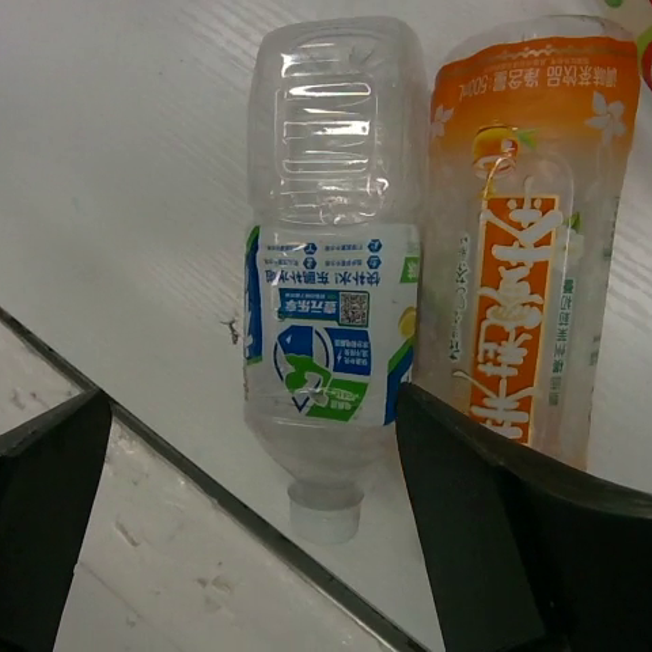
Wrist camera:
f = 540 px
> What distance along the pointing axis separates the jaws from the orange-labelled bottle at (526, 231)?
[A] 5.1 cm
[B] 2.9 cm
A
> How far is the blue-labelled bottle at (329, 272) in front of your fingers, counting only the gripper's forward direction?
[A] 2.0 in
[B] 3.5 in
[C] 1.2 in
A
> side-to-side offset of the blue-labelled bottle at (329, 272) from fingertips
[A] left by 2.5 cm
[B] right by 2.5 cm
B
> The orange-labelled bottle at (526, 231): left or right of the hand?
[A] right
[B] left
A
